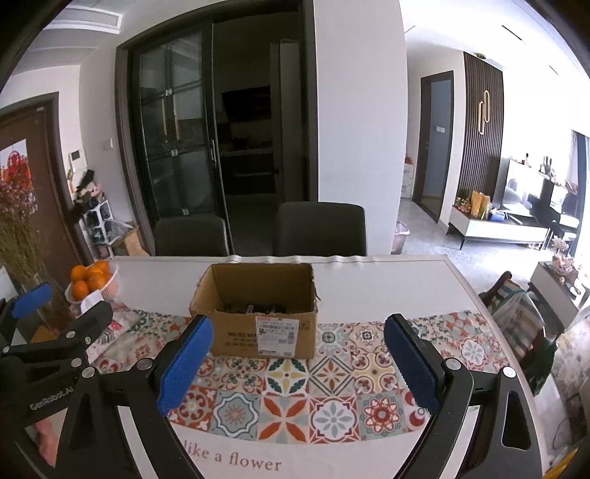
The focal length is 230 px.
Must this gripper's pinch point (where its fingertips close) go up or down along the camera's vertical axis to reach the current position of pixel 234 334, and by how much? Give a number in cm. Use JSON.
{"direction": "down", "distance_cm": 11.7}

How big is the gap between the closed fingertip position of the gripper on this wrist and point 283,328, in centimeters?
27.6

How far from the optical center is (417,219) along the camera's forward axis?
2.830m

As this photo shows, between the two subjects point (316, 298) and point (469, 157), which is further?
point (469, 157)

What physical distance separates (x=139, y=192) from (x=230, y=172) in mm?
1889

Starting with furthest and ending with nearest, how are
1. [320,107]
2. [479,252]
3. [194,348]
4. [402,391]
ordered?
[479,252] > [320,107] > [402,391] > [194,348]

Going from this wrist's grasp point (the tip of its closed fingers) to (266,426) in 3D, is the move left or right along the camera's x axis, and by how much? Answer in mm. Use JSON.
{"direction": "left", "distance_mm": 58}

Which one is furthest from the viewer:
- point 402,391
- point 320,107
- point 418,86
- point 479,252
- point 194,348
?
point 418,86

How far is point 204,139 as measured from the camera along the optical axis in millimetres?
1417

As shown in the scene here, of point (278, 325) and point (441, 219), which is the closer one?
point (278, 325)

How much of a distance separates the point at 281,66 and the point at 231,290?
5.189ft

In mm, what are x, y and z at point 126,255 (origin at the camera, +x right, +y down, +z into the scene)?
(-1539, 12, 1614)

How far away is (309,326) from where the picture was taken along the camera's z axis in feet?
1.256

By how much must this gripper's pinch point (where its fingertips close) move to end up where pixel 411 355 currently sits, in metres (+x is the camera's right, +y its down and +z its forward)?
(0.048, 0.008, -0.046)

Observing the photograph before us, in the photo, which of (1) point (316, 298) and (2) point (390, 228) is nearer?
(1) point (316, 298)

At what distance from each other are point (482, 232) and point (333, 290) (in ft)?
7.954

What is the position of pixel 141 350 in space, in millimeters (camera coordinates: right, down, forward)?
(-404, 248, 444)

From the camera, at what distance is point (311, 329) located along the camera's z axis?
1.275ft

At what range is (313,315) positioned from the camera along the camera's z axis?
1.209 ft

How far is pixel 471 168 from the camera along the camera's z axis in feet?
6.460

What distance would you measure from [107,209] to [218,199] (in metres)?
1.145

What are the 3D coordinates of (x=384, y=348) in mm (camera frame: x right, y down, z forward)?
(196, 216, 461)

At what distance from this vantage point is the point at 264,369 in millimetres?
432

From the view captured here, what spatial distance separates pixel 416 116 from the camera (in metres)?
2.808

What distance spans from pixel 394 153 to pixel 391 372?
138.8 cm

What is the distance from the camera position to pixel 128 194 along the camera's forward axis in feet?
4.962

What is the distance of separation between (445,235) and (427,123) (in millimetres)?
1868
